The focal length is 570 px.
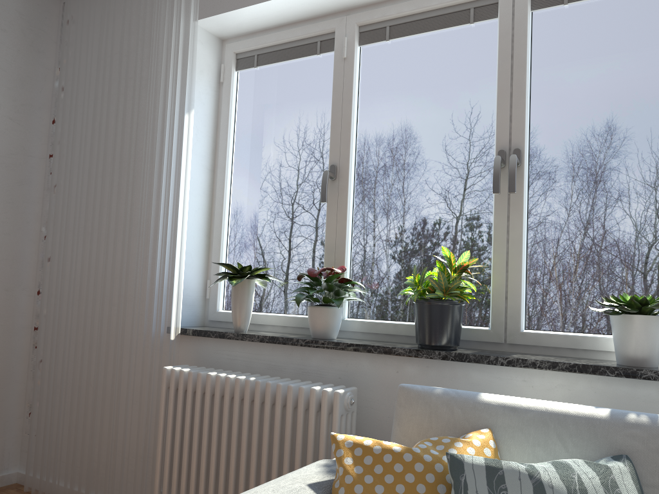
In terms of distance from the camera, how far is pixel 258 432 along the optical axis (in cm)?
216

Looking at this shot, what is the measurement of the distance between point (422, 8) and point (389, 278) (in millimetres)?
1170

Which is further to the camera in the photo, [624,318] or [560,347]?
[560,347]

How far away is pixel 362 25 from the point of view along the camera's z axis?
2620 mm

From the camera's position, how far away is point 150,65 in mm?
2828

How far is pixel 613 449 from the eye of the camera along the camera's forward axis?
1.43 m

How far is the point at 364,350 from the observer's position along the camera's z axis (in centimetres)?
217

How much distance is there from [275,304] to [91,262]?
3.28ft

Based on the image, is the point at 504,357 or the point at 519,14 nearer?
the point at 504,357

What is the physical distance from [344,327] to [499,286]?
2.27 ft

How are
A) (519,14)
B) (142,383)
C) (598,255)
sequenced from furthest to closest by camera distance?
(142,383), (519,14), (598,255)

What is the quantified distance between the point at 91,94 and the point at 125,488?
202 cm

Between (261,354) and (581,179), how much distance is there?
145 centimetres

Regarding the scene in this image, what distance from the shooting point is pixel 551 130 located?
85.9 inches

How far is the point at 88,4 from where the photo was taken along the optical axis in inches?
124

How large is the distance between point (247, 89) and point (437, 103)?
1.06 m

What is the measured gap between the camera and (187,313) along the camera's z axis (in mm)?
2813

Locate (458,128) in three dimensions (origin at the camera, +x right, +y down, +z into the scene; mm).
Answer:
(535, -531, 2365)

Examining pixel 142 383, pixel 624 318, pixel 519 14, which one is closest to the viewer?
pixel 624 318

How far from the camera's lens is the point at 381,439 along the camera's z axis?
2.14 meters

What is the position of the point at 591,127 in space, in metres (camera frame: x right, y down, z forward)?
(0.97, -0.48, 2.11)

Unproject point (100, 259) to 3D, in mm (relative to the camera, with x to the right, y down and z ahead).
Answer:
(-1165, 13, 2906)
